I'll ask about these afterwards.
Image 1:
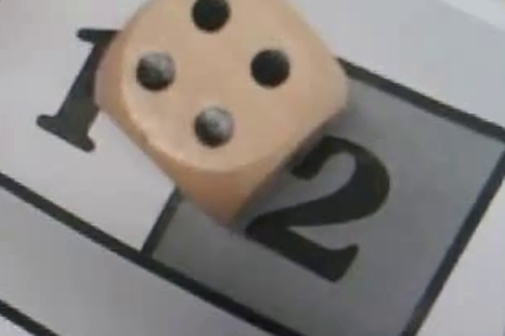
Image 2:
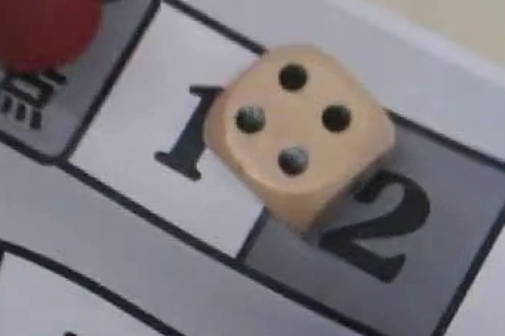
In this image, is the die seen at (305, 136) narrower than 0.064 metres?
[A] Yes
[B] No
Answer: A
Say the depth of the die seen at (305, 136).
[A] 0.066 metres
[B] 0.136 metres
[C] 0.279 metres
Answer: B
